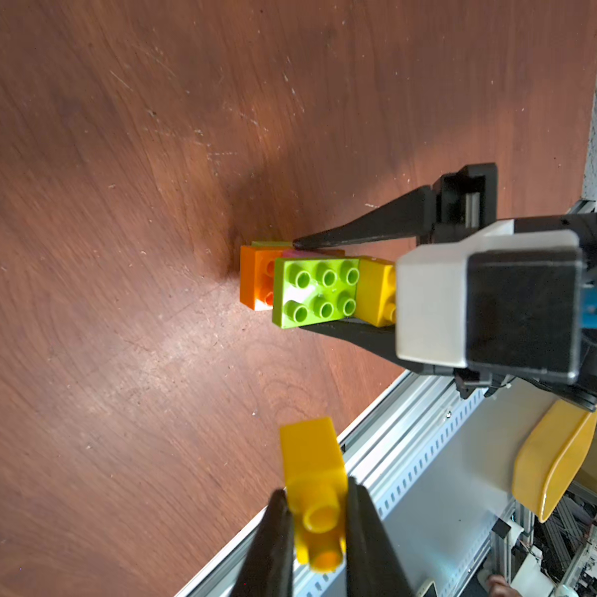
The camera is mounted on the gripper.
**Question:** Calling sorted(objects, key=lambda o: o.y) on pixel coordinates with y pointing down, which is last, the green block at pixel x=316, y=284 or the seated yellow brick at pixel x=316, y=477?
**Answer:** The seated yellow brick.

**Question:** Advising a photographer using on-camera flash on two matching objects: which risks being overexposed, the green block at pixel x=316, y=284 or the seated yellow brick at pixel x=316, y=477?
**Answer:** The seated yellow brick.

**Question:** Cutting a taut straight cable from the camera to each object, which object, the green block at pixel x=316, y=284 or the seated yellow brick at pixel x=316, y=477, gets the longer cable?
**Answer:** The green block.

